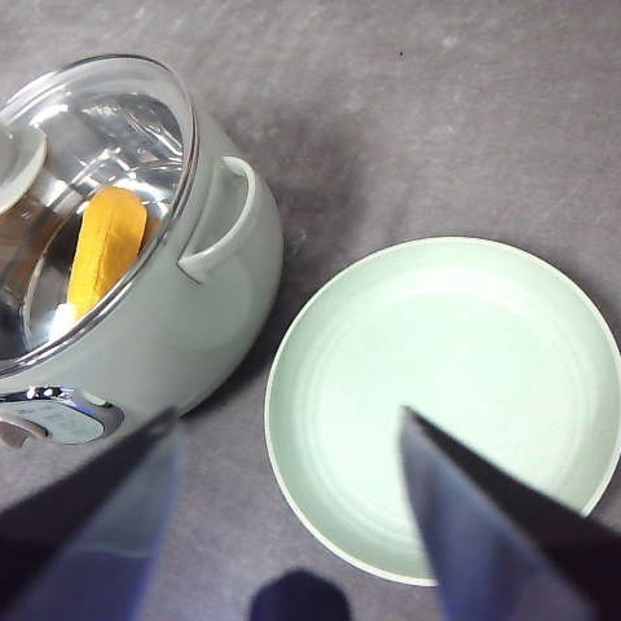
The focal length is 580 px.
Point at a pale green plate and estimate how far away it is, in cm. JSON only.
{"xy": [466, 330], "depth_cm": 35.7}
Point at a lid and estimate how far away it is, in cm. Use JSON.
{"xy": [52, 201], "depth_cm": 46.3}
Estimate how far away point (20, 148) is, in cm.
35.1
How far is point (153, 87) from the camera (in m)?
0.399
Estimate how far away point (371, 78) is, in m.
0.495
